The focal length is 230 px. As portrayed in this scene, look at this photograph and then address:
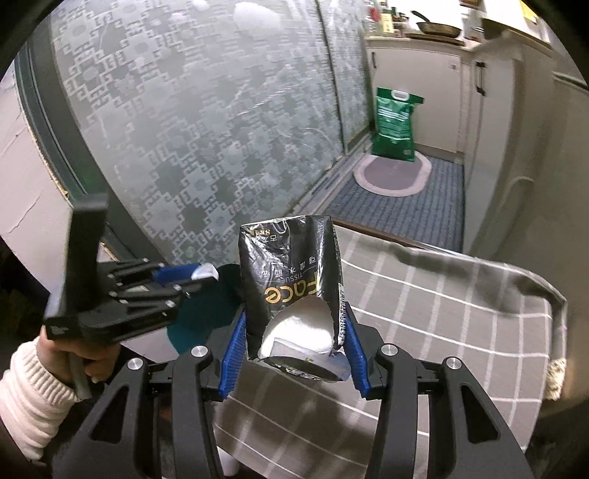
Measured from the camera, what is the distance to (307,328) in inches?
3.98

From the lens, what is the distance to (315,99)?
0.705 metres

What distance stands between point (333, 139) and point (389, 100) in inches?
20.38

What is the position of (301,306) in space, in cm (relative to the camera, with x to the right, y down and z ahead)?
(0.4, 2.7, 10.5)

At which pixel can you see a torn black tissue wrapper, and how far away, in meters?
[291,273], 0.111 meters

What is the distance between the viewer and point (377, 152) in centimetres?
119.2

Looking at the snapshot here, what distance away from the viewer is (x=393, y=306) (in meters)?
0.176

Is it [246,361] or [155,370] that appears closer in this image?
[155,370]

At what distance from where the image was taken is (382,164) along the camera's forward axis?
1.130 m

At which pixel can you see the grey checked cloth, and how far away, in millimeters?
(423, 306), 168 millimeters

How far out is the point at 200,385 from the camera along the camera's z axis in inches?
2.51

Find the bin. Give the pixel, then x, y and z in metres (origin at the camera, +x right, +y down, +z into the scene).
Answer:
[199, 313], at (-0.215, 0.148, 0.470)

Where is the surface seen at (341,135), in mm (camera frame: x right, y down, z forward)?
(223, -525, 941)

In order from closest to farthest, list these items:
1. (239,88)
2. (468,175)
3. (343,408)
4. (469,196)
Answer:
1. (343,408)
2. (239,88)
3. (469,196)
4. (468,175)

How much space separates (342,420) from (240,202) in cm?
57.2

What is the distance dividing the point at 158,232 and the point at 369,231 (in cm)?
42.2

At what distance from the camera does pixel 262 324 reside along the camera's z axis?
10.5 cm

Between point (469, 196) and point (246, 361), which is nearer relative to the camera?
point (246, 361)

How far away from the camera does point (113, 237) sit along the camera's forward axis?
12.72 inches

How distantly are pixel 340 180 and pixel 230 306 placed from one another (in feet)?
2.531
